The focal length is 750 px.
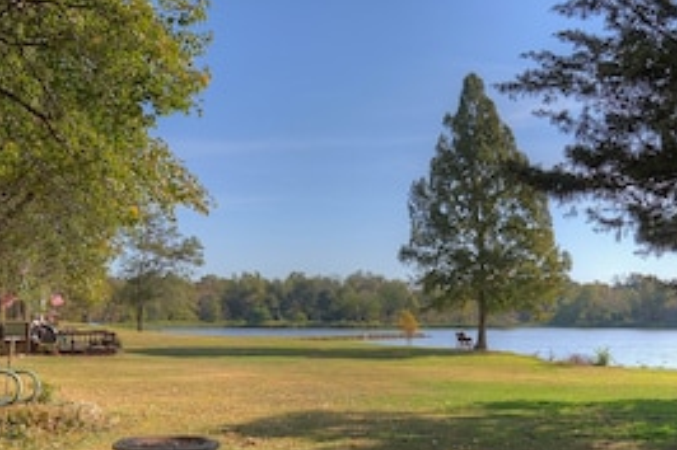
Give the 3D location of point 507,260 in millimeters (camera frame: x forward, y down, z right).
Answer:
(37786, 1926, 8765)

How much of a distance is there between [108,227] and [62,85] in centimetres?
1157

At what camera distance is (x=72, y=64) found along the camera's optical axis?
779 cm

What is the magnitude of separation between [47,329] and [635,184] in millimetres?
33713

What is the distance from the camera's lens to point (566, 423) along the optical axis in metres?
12.9

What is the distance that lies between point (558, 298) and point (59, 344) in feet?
79.6

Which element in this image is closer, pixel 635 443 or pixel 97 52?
pixel 97 52

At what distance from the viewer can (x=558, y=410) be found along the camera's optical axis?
581 inches

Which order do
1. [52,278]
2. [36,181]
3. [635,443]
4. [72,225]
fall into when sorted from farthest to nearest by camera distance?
[52,278] → [72,225] → [36,181] → [635,443]

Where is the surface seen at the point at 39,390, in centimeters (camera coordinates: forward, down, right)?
(1196, 265, -467)

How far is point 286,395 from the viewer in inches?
702

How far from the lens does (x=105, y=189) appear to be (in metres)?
12.8

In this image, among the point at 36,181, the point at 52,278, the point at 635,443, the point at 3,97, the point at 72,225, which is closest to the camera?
the point at 3,97

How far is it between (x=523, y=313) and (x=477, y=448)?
103 ft

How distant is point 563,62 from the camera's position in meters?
7.44

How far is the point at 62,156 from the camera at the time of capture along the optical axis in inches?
345

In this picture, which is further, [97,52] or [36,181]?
[36,181]

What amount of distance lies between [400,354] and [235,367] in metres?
11.0

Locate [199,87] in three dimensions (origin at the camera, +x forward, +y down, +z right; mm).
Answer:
(10200, -1755, -1780)

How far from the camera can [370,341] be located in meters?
48.3

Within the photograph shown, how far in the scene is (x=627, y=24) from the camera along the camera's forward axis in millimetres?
6888

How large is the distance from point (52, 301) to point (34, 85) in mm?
38951
